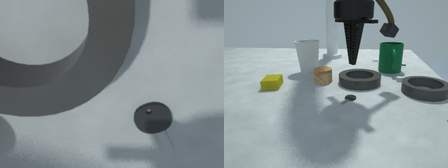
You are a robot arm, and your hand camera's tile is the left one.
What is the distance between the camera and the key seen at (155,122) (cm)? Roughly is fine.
16 cm, roughly.
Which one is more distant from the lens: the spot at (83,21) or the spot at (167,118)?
The spot at (167,118).
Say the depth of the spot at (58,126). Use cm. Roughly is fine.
That's 18 cm.
